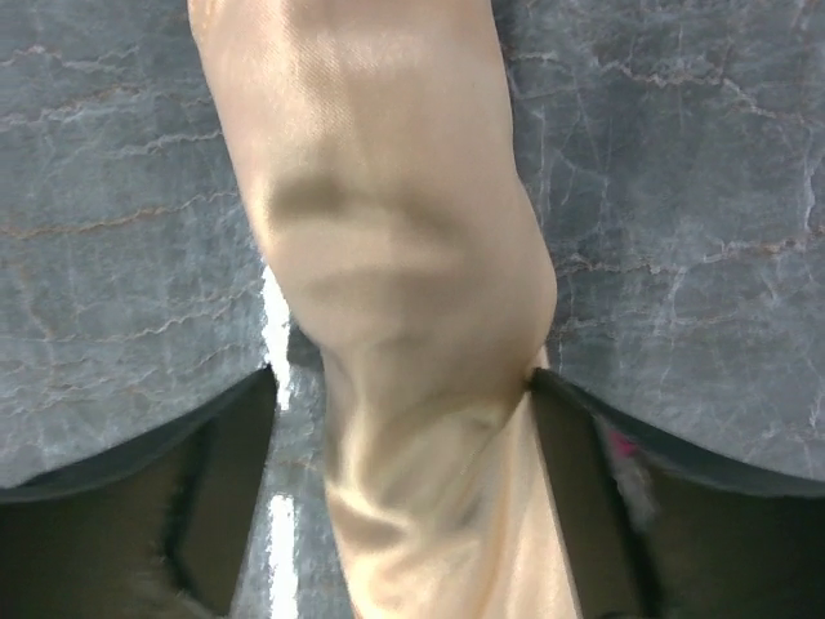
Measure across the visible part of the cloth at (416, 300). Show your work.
True span ~ 6.8 cm
Edges: (301, 328), (552, 268)
Span in pixels = sqrt((552 - 301)**2 + (328 - 268)**2) = 258 px
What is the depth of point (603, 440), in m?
0.093
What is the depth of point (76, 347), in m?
0.167
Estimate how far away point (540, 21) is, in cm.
12.5
